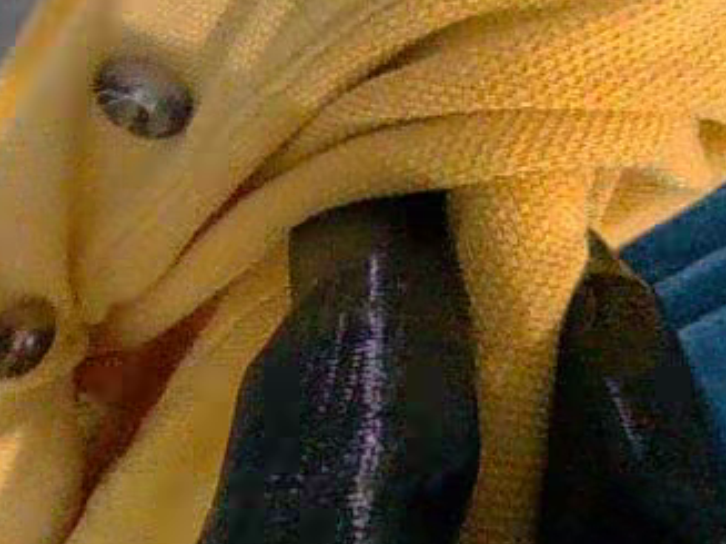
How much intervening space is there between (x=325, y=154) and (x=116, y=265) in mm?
36

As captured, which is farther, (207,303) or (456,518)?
(207,303)

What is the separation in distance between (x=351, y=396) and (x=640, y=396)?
0.021 meters

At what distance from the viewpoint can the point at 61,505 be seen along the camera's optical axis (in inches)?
4.75

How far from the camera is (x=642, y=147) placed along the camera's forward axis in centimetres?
7.5

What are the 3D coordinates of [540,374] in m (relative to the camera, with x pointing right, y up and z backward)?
(0.014, -0.008, -0.070)

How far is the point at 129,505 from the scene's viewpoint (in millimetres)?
110

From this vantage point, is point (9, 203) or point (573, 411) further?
point (9, 203)

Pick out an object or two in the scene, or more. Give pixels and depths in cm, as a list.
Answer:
- yellow shirt (505,27): 7.2 cm

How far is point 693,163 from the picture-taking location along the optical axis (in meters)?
0.082

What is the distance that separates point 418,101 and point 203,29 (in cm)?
3.0

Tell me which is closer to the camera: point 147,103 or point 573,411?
point 573,411

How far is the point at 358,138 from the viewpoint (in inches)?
3.07

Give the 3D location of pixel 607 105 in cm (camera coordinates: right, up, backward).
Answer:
(2.0, 1.4, -7.2)

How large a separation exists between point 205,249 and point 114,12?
2.7cm

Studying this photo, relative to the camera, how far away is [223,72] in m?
0.090

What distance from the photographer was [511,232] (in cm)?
7.1

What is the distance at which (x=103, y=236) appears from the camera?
104mm
